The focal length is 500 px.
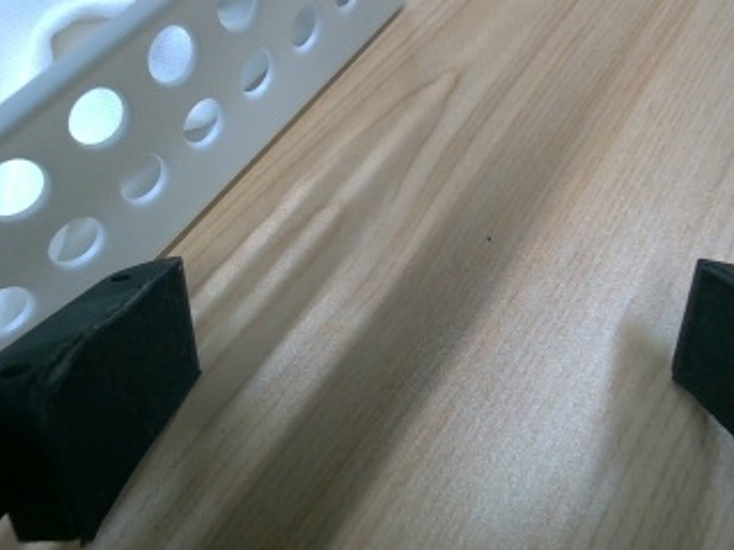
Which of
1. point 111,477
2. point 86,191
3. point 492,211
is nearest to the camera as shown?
point 111,477

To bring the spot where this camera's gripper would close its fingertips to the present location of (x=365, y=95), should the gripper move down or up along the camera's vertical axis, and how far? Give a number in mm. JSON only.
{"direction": "up", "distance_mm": 48}

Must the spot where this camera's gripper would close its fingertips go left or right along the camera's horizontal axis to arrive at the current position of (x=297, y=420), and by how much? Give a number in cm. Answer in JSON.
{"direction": "left", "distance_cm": 2.9}

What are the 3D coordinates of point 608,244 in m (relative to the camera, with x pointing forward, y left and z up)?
(0.108, -0.054, 0.007)

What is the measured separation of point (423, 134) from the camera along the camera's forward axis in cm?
12.2

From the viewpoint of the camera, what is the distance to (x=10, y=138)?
0.075 meters

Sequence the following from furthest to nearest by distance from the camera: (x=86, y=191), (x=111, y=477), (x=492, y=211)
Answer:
(x=492, y=211)
(x=86, y=191)
(x=111, y=477)

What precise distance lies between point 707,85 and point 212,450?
0.146 m

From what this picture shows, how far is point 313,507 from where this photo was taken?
3.57 inches

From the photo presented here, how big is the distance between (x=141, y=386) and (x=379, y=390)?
0.044 meters

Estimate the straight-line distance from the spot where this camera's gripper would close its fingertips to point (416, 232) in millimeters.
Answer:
12

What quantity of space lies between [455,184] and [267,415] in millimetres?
66

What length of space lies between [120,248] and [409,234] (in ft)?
0.197

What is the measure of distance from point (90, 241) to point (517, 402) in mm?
90

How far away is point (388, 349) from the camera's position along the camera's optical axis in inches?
3.99

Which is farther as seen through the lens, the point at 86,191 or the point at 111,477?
the point at 86,191

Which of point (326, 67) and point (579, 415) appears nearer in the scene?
point (579, 415)

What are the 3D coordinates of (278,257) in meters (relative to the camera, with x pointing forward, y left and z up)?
(0.111, 0.019, 0.004)

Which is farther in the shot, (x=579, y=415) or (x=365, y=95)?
(x=365, y=95)

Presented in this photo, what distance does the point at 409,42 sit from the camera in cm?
13.4

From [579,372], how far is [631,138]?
0.201ft

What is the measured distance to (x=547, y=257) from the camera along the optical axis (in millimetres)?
107

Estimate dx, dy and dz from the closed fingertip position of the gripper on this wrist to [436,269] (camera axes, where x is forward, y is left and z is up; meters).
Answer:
(-0.003, 0.000, 0.003)

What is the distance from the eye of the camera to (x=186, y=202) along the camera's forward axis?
0.112 meters

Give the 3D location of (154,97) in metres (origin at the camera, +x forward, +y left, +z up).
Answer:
(0.092, 0.038, 0.032)

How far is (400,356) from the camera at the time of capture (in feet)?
0.330

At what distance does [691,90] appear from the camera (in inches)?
4.85
